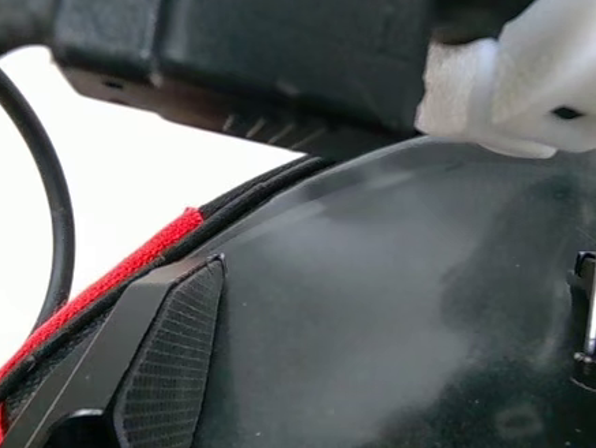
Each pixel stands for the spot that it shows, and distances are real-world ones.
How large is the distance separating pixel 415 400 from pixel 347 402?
12mm

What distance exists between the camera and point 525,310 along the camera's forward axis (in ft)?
0.325

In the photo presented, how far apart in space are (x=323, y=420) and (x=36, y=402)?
0.156 ft

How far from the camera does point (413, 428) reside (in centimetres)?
9.2

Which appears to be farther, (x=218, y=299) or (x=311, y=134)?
(x=218, y=299)

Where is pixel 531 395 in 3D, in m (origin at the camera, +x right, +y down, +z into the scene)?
(0.041, 0.030, 0.091)

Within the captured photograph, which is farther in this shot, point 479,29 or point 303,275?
point 303,275

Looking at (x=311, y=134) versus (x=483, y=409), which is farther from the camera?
(x=483, y=409)

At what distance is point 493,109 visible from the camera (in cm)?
6.2

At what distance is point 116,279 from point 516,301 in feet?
0.251

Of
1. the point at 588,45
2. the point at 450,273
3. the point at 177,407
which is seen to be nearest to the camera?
the point at 588,45

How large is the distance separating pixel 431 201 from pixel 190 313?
2.17 inches

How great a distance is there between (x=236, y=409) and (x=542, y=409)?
0.053m

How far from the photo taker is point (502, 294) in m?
0.101

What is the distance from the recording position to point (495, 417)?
90mm

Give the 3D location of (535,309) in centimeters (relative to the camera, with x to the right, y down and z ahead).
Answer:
(4.5, 1.6, 9.9)

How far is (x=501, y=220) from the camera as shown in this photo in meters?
0.109

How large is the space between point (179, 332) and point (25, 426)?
0.025 m

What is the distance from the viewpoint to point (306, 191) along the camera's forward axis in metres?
0.115

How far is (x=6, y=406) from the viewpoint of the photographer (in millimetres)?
96

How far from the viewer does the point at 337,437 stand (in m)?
0.092

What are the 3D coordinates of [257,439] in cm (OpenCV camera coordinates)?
(-0.7, 3.7, 9.3)

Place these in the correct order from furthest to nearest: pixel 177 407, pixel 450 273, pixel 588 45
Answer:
pixel 450 273
pixel 177 407
pixel 588 45
